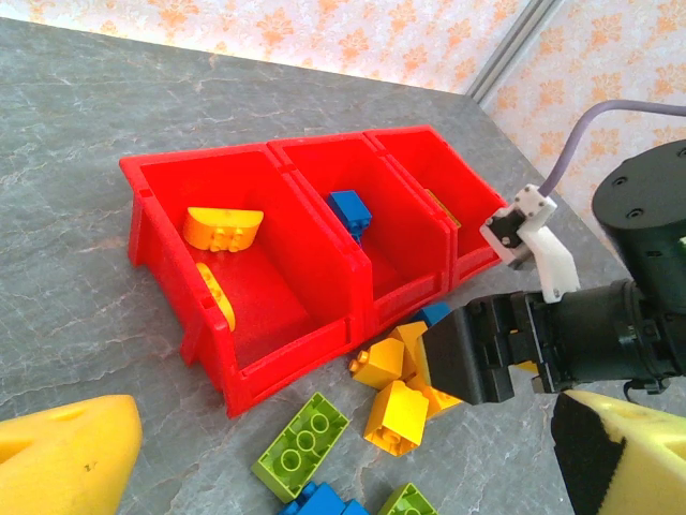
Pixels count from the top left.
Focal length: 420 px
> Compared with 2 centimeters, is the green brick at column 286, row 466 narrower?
no
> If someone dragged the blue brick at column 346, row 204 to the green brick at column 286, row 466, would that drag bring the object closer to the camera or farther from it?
closer
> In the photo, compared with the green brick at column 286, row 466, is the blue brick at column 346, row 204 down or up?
up
